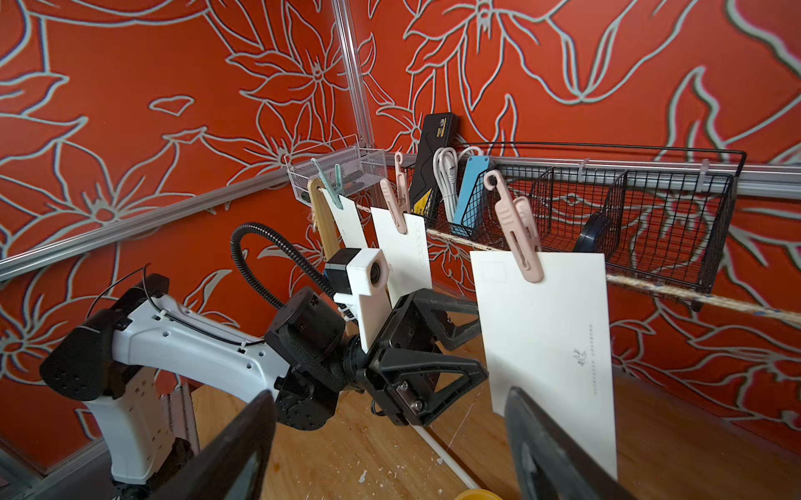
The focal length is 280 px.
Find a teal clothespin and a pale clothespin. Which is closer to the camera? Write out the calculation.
Teal clothespin: pixel (335, 190), depth ≈ 39.8 cm
Pale clothespin: pixel (515, 217), depth ≈ 18.4 cm
Comparison: 18.4 < 39.8
Closer to the camera: pale clothespin
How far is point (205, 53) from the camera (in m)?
0.638
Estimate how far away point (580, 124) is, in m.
0.481
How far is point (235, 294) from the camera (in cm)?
80.4
